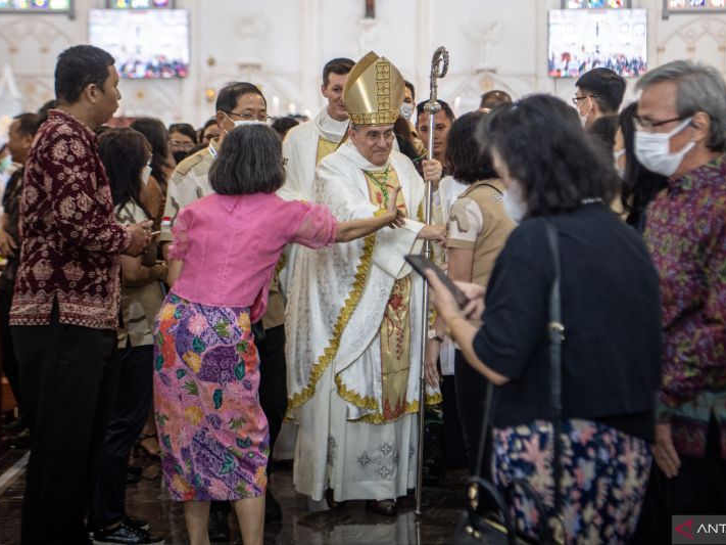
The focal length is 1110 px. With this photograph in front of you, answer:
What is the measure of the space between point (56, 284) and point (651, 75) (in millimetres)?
2149

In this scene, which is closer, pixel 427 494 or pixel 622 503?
pixel 622 503

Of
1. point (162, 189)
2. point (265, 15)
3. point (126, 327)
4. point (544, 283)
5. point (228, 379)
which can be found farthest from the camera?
point (265, 15)

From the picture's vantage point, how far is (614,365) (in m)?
2.50

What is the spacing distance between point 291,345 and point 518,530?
2.71m

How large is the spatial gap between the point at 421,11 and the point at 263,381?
49.4 feet

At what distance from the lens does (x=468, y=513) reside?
2.54 m

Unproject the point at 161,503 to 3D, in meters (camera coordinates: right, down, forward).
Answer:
(-0.95, 1.09, 5.27)

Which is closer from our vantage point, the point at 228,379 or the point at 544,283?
the point at 544,283

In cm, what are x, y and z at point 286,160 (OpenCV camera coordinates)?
(-37, -54, 537)

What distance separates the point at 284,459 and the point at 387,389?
1.28 m

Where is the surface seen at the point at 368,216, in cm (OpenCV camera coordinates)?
(2, -24, 475)

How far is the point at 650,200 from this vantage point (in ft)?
10.7

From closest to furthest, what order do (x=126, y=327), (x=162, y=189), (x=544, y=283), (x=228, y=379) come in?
1. (x=544, y=283)
2. (x=228, y=379)
3. (x=126, y=327)
4. (x=162, y=189)

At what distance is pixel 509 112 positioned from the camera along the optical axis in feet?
8.48

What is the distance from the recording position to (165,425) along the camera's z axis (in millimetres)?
4043

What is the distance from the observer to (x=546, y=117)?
2.54 m

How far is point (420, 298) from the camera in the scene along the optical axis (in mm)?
5164

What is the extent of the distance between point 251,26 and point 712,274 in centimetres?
1704

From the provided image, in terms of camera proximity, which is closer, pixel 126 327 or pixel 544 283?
pixel 544 283

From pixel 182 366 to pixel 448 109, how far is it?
323cm

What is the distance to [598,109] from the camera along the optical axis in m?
4.68

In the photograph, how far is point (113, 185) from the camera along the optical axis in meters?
4.68
